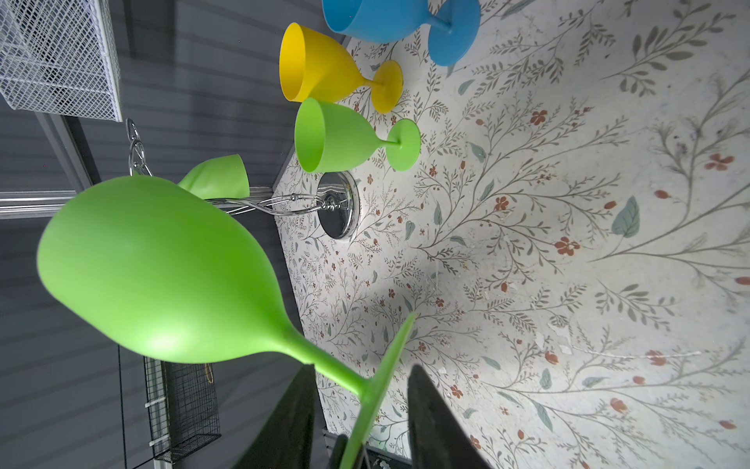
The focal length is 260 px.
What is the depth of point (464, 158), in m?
0.34
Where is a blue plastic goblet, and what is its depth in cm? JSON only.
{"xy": [381, 22], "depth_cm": 24.8}
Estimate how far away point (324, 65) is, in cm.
32.6
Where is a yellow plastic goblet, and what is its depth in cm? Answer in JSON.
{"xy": [318, 72], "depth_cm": 32.4}
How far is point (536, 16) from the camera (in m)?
0.26
